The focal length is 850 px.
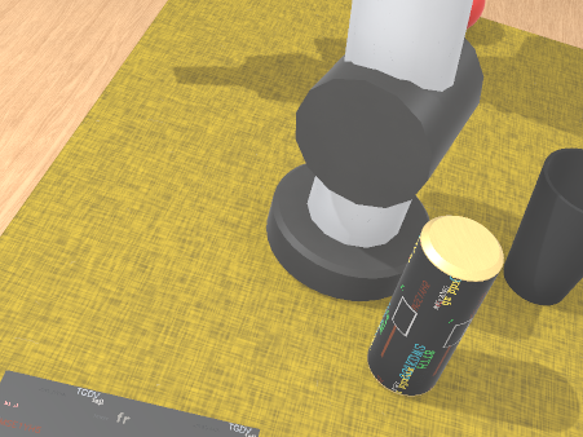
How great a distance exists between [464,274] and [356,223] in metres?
0.133

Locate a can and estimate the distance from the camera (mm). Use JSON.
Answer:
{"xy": [433, 304], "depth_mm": 521}

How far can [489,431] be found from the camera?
587 millimetres

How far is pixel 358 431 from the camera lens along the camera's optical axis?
56.6cm

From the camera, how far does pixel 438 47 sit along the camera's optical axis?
0.517m

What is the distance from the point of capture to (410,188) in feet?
1.810

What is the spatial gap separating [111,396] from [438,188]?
35.9cm

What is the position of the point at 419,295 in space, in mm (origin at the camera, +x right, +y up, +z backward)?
(79, -47, -524)

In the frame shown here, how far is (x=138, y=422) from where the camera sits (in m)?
0.518

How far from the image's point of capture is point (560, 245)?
2.046 feet

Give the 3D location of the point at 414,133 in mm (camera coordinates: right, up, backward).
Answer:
(76, 53, -525)

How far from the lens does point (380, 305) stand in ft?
2.118

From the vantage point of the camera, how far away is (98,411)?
51.8 cm

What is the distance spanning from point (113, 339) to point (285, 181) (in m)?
0.184

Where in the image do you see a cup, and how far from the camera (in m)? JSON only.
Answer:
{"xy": [566, 230], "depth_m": 0.612}

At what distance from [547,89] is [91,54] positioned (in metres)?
1.282
